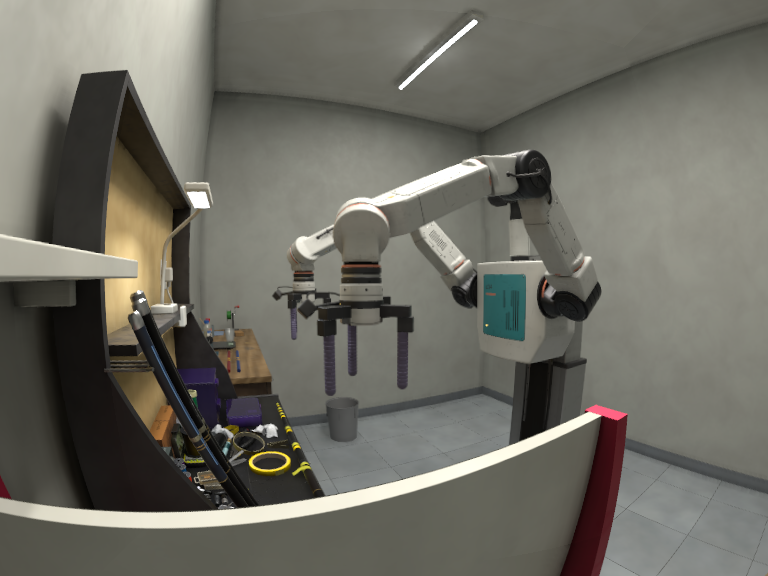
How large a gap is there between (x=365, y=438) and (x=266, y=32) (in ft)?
8.999

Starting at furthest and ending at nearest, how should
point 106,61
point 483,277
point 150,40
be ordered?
point 483,277 → point 150,40 → point 106,61

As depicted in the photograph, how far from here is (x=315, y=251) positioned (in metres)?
1.037

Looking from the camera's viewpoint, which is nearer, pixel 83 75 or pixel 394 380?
pixel 83 75

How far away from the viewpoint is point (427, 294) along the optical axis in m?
3.026

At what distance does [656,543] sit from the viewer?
93.9 centimetres

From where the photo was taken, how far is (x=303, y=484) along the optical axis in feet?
2.029

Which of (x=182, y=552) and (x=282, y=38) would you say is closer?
(x=182, y=552)

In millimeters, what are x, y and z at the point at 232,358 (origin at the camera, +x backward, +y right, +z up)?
(-1464, -675, -314)

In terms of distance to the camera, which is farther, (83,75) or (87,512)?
(83,75)

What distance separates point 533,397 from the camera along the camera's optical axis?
1148mm

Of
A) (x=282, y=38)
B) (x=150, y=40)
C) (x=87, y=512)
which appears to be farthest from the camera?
(x=282, y=38)

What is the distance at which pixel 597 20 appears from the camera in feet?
4.352

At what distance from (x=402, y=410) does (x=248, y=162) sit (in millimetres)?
2369

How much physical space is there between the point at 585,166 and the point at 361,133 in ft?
5.826

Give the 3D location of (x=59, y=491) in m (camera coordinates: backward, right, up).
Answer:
(-0.233, -0.368, -0.231)

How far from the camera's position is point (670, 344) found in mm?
1637

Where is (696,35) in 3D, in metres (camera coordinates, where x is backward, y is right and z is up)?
(-1.114, 1.840, 1.487)

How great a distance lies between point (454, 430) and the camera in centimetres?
249.9

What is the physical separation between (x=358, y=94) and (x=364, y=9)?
1.022 m

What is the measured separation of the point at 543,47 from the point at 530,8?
40.3 centimetres

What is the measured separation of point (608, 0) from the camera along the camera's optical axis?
1140mm

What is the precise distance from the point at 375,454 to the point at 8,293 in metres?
2.250
